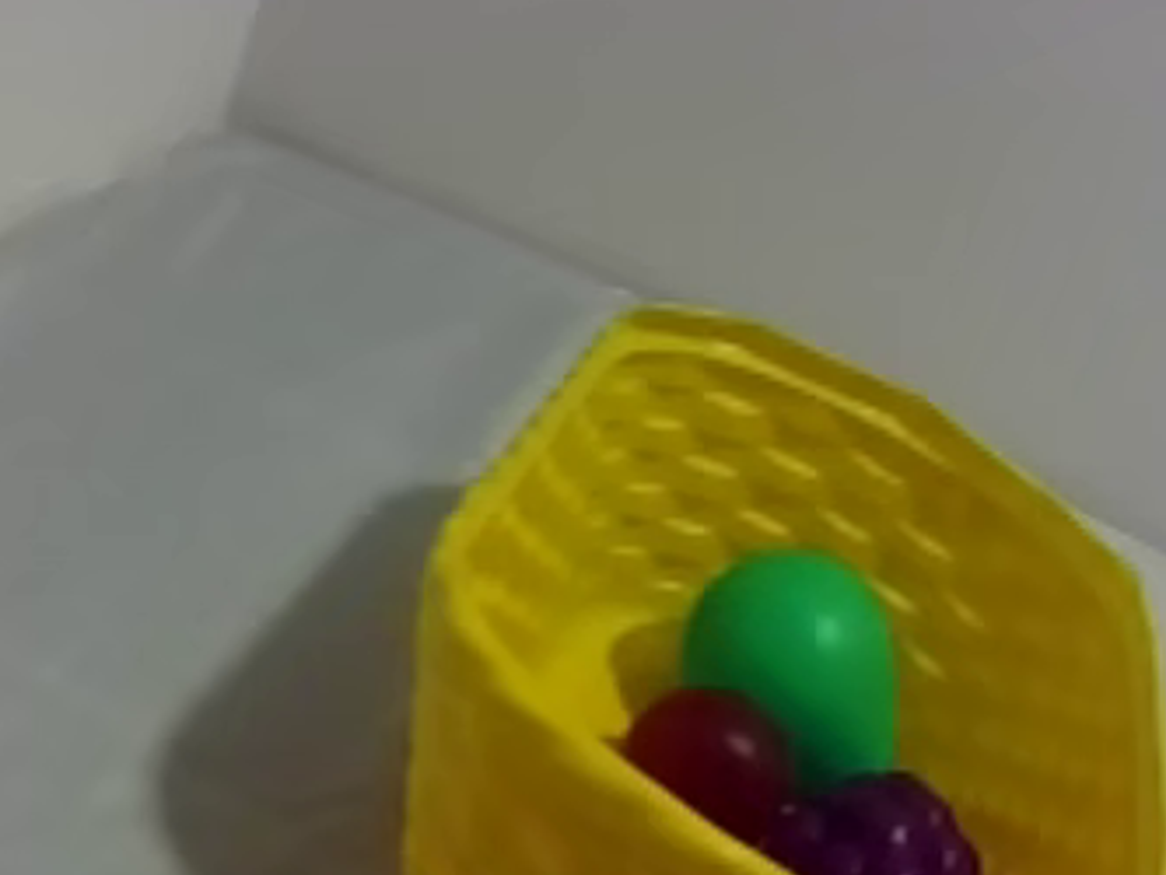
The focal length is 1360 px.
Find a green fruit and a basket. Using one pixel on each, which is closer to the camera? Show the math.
Green fruit: at (786, 638), depth ≈ 39.2 cm
Basket: at (712, 449), depth ≈ 43.4 cm
Compare the depths: 39.2 < 43.4
Answer: green fruit
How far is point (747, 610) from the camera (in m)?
0.399
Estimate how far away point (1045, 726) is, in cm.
37.6
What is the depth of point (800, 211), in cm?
65.0
